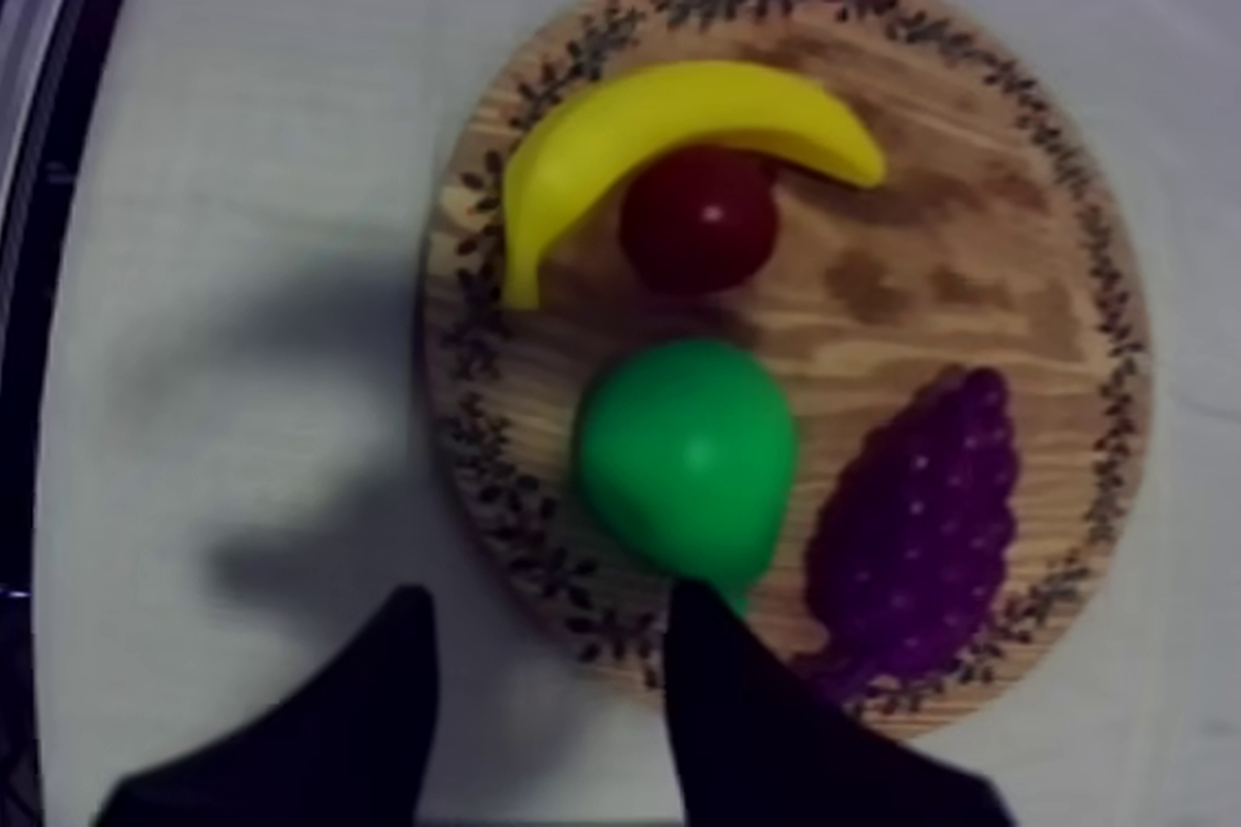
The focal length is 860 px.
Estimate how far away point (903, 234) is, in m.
0.30
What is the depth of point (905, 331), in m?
0.30
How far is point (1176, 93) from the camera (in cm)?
33.6
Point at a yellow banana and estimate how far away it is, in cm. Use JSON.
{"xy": [753, 106], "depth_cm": 25.4}
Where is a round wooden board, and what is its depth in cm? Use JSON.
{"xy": [958, 269], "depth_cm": 30.4}
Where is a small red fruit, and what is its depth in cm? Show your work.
Position in the image: (696, 225)
Endpoints: (621, 219), (777, 219)
Span in the image = 777 - 621 = 156 px
Physical span ~ 4.9 cm
Depth = focal length * physical span / span in the image = 860 * 4.9 / 156 = 27.0 cm
